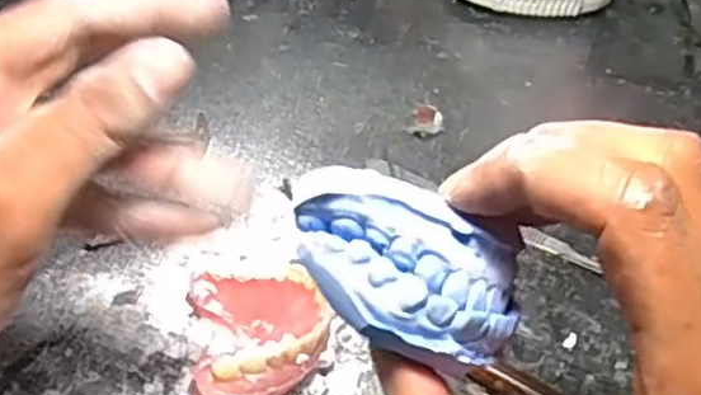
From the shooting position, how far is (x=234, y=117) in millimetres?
421

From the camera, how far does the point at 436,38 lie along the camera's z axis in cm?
49.4

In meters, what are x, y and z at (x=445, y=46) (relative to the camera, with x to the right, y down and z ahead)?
(0.056, -0.091, 0.491)

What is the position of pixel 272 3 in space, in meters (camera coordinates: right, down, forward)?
(-0.049, -0.122, 0.503)

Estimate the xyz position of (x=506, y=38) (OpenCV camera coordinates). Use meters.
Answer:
(0.095, -0.098, 0.504)

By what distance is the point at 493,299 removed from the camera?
202 millimetres

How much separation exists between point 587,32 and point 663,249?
37.5cm

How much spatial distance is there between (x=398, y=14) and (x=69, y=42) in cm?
30.4

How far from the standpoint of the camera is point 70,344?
1.025 feet

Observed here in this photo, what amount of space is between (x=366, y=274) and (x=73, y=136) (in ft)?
0.267

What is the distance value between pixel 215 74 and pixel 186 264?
13.9 cm

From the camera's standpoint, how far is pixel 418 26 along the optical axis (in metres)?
0.500

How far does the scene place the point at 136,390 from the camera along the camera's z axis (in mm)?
302

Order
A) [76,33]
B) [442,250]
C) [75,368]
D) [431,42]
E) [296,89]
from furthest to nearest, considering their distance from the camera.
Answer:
1. [431,42]
2. [296,89]
3. [75,368]
4. [76,33]
5. [442,250]

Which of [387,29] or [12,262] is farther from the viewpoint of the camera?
[387,29]

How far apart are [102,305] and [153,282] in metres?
0.023

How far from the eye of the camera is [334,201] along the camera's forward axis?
0.208m

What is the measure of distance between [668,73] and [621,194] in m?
0.357

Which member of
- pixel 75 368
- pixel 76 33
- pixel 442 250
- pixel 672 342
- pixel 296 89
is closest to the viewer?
pixel 672 342

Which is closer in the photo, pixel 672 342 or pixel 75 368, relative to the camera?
pixel 672 342

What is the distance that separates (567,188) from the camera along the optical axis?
176 millimetres

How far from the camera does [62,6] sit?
0.748 feet
